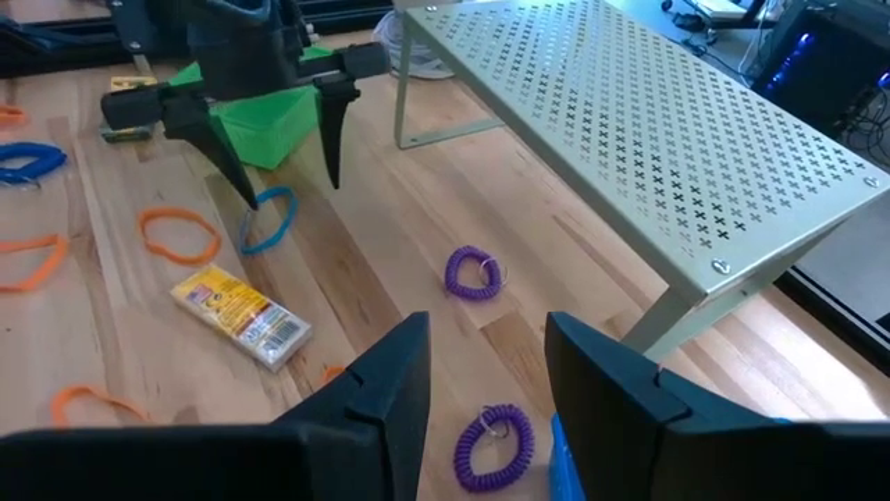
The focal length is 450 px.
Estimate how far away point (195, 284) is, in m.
0.316
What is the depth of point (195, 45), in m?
0.263
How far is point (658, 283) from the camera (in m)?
0.399
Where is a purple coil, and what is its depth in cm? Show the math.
Position in the image: (498, 479)
Endpoints: (469, 426), (519, 476)
Size in the image = sqrt((519 - 469)**2 + (476 - 426)**2) = 71 px
Actual size ~ 4.2 cm
Distance from the camera = focal length * actual size / size in the image = 450 * 4.2 / 71 = 26.6 cm
